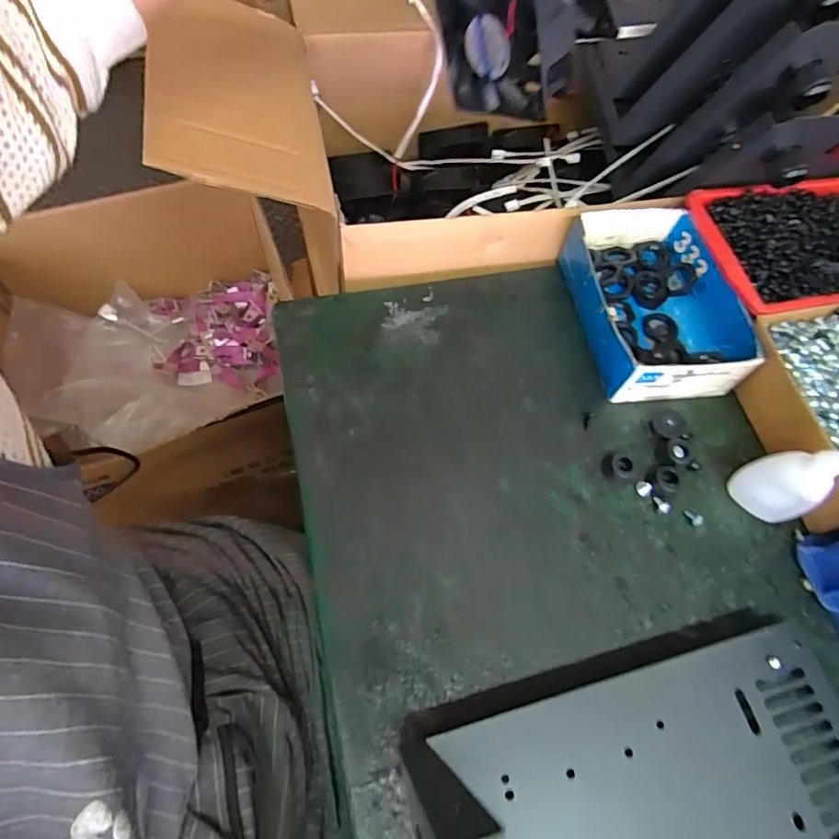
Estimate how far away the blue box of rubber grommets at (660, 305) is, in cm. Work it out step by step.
Opposite edges: (623, 208), (692, 398)
True size: about 16.9 cm
Size in pixels = sqrt((692 - 623)^2 + (398 - 208)^2) = 202 px
Focal length: about 520 px
Depth = focal length * true size / size in pixels = 520 * 16.9 / 202 = 43.5 cm
